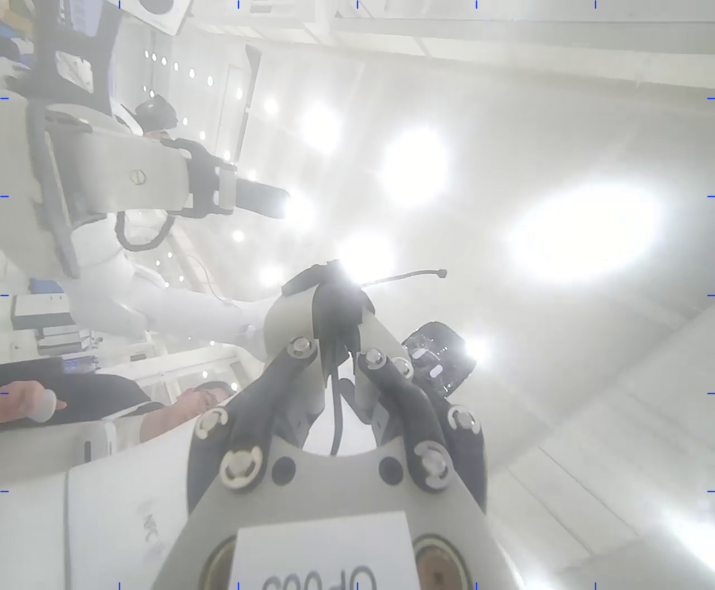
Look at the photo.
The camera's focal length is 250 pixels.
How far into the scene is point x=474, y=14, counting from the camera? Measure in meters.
3.5
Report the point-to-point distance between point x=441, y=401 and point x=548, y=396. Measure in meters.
5.4
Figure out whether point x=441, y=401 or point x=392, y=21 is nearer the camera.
point x=441, y=401
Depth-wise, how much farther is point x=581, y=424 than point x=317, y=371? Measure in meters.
3.7
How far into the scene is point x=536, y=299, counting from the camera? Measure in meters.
3.9
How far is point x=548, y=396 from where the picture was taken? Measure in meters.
4.1
